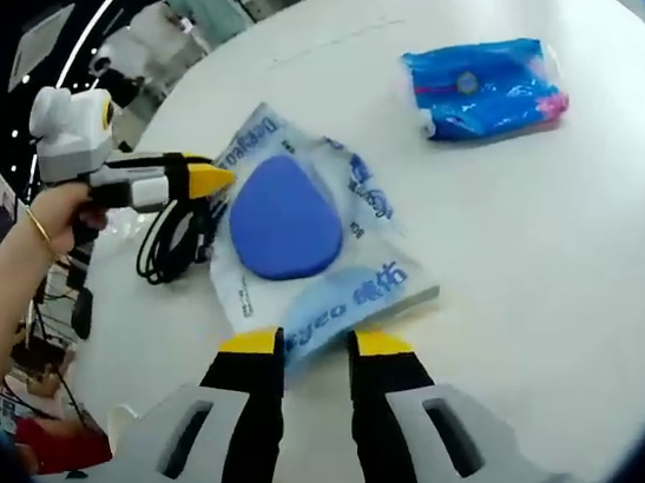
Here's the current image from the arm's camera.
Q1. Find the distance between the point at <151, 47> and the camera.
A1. 1489 mm.

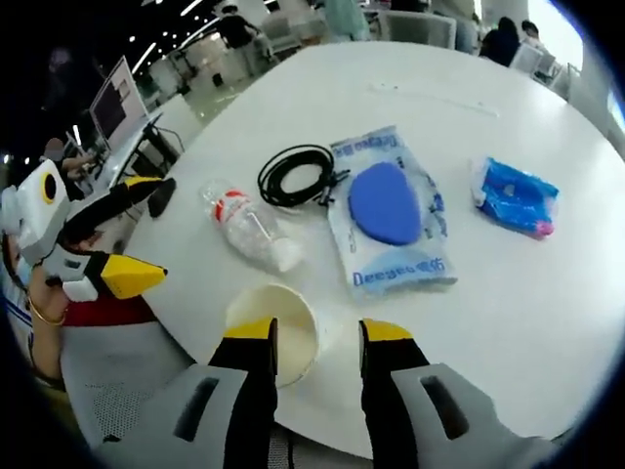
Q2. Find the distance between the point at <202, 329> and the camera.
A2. 211 mm.

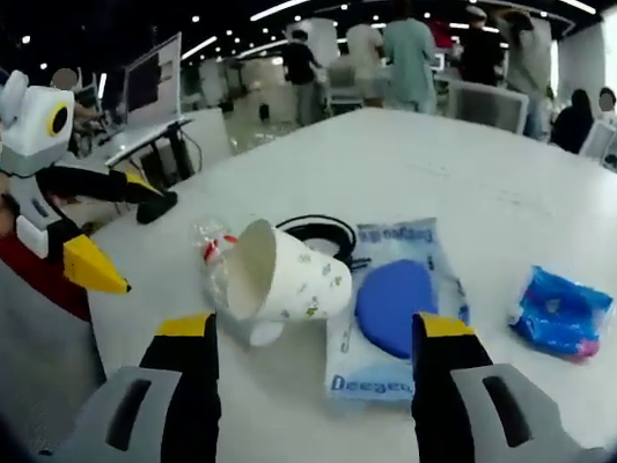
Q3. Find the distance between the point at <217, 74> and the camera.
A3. 4035 mm.

